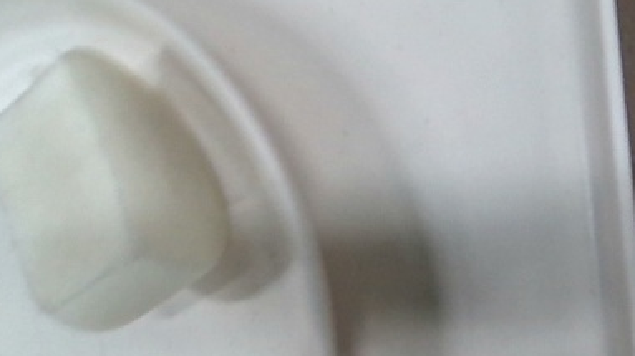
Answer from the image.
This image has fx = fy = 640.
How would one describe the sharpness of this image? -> Blurry and out of focus
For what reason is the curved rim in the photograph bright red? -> The curved rim is not bright red; it is whitish.
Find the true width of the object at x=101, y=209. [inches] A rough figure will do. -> 2
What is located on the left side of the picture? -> A pale, block-shaped object
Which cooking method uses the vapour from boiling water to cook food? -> Steaming
